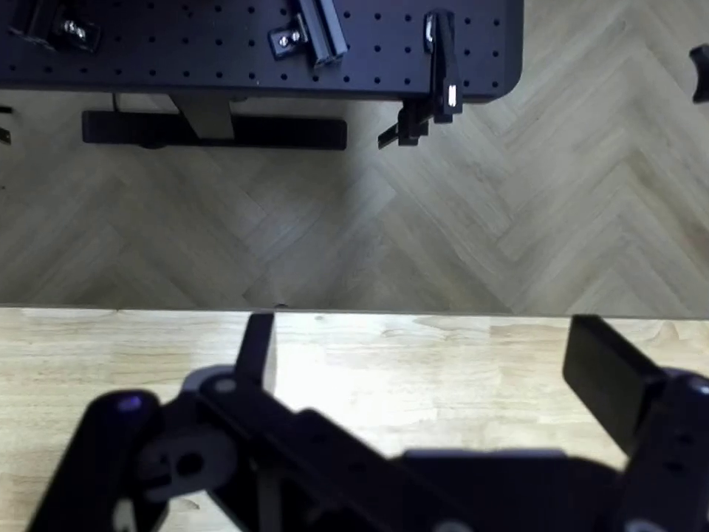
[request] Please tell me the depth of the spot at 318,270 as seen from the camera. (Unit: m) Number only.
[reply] 1.421
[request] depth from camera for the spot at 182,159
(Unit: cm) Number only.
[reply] 133.8
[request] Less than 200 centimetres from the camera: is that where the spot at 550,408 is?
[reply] yes
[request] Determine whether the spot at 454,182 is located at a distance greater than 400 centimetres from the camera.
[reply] no
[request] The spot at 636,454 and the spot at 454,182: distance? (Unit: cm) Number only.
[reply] 141.5
